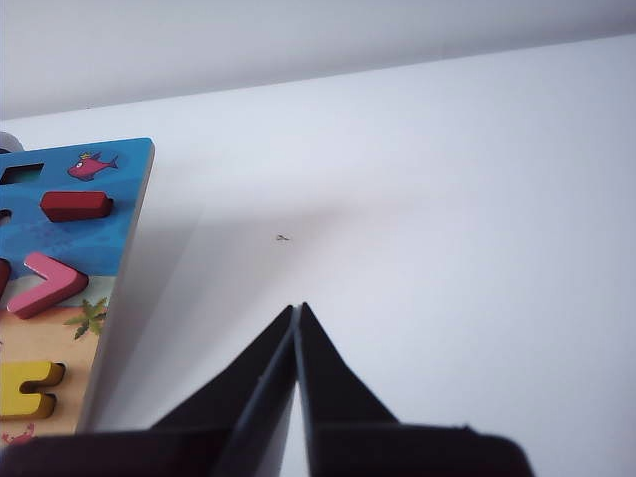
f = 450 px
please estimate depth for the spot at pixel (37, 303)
21.3 cm.
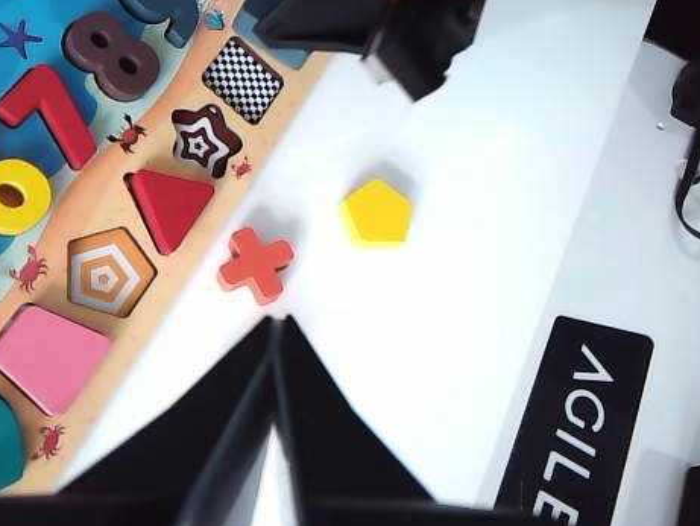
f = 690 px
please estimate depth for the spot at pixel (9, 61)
31.4 cm.
